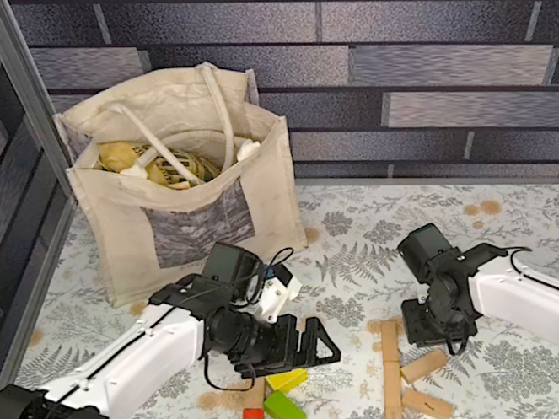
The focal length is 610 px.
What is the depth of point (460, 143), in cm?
121.2
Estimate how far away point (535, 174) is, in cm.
127.8
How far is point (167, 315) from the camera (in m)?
0.619
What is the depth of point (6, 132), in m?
1.032
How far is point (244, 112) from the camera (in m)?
0.940
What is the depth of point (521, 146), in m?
1.225
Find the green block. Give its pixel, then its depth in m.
(282, 408), 0.920 m
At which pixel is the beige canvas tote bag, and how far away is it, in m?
(172, 169), 0.915 m
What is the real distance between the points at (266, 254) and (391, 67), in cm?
40.1
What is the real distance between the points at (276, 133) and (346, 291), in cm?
31.3
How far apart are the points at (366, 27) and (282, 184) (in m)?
0.297
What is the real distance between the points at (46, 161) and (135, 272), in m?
0.348
